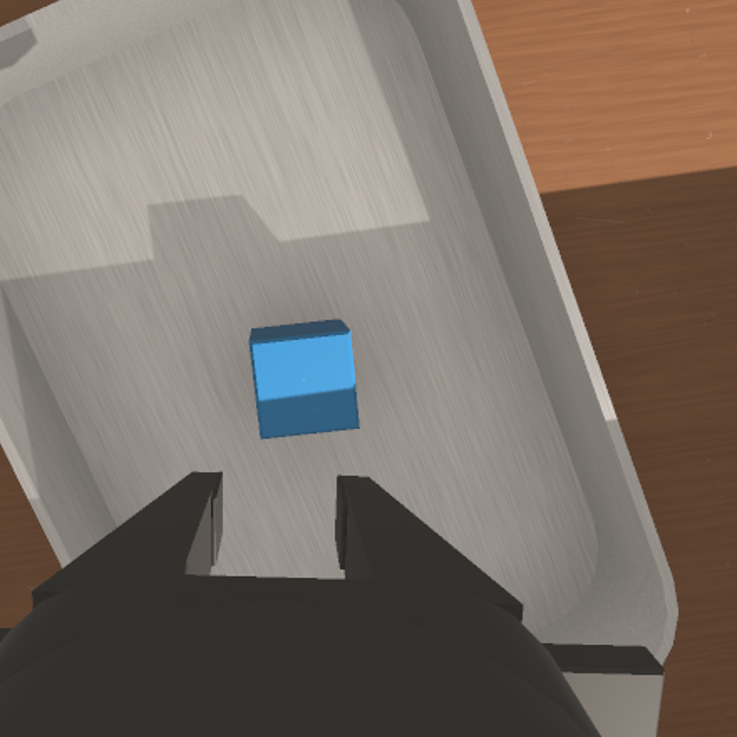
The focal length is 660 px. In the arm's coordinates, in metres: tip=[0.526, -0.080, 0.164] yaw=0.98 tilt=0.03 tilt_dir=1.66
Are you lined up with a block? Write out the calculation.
Block: at (304, 379)
Spot straight below the gripper: (276, 418)
Error right in the image ≈ 0.009 m
Error up in the image ≈ 0.015 m
Image right, in the arm's axes = (cos(yaw), sin(yaw)) = (cos(0.98), sin(0.98)) = (0.557, 0.830)
Image up, in the arm's axes = (-sin(yaw), cos(yaw)) = (-0.830, 0.557)
Move = error right · image right + error up · image up = 0.009 · (0.557, 0.830) + 0.015 · (-0.830, 0.557) = (-0.007, 0.016) m
New position = tip + move = (0.526, -0.080) + (-0.007, 0.016) = (0.519, -0.064) m
Distance to move = √((-0.007)² + 0.016²) = 0.017 m
Lined up (within 0.02 m)? 0.017 < 0.02, so yes
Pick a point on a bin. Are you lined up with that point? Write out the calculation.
Bin: at (273, 201)
Spot straight below the gripper: (276, 418)
Error right in the image ≈ -0.002 m
Error up in the image ≈ 0.077 m
Image right, in the arm's axes = (cos(yaw), sin(yaw)) = (cos(0.98), sin(0.98)) = (0.557, 0.830)
Image up, in the arm's axes = (-sin(yaw), cos(yaw)) = (-0.830, 0.557)
Move = error right · image right + error up · image up = -0.002 · (0.557, 0.830) + 0.077 · (-0.830, 0.557) = (-0.065, 0.041) m
New position = tip + move = (0.526, -0.080) + (-0.065, 0.041) = (0.461, -0.039) m
Distance to move = √((-0.065)² + 0.041²) = 0.077 m
Lined up (within 0.02 m)? 0.077 ≥ 0.02, so no
